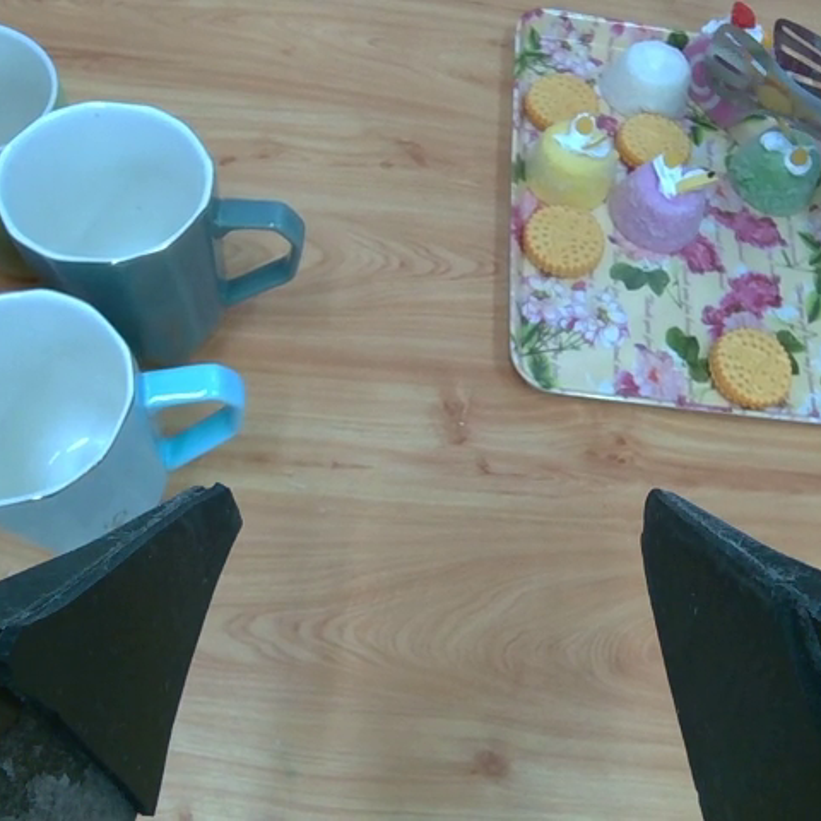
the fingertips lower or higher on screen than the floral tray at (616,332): Lower.
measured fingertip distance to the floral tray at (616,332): 30.2 cm.
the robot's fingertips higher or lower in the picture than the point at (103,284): Lower.
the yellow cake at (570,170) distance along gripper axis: 30.8 cm.
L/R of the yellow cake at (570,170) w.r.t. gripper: Right.
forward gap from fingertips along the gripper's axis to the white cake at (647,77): 39.0 cm.
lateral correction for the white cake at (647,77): 13.7 cm to the right.
